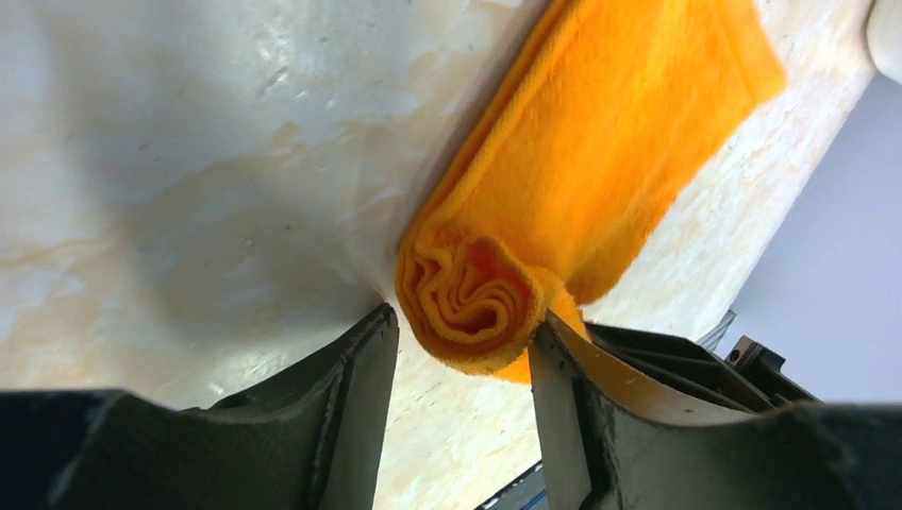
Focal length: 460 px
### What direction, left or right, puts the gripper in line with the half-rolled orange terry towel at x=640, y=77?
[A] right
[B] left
A

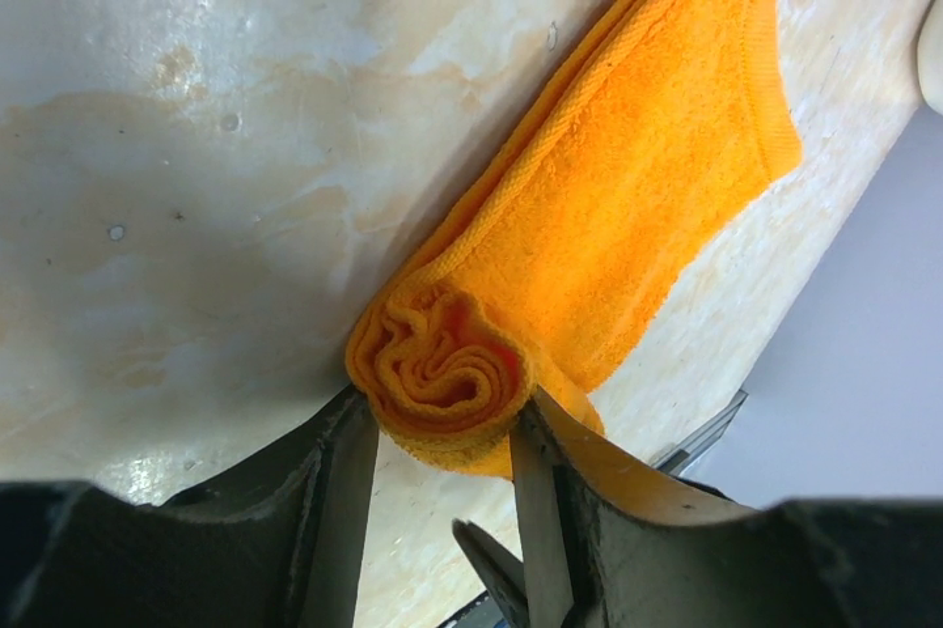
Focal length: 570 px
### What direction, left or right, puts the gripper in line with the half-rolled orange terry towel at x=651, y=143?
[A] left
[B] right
B

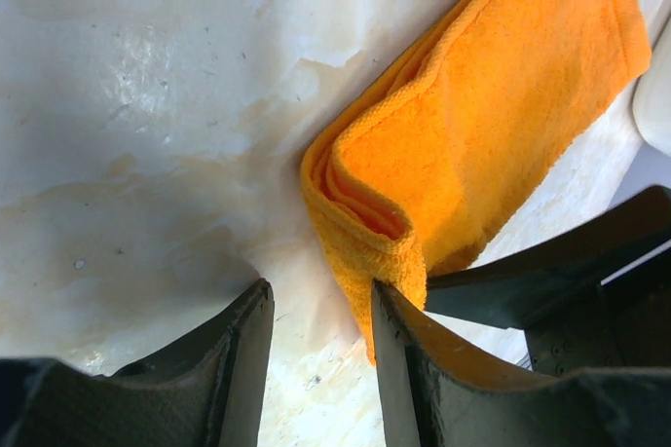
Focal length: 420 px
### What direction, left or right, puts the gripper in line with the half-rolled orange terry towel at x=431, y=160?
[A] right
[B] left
A

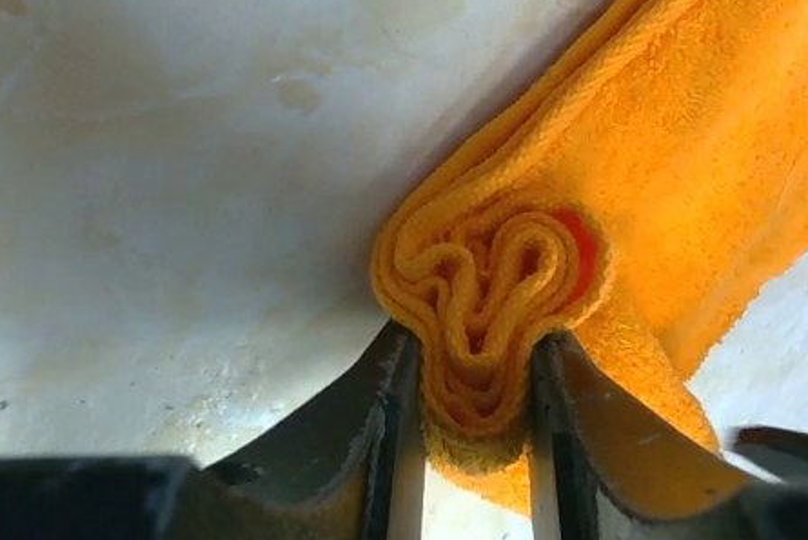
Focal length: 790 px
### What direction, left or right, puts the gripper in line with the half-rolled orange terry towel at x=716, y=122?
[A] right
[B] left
A

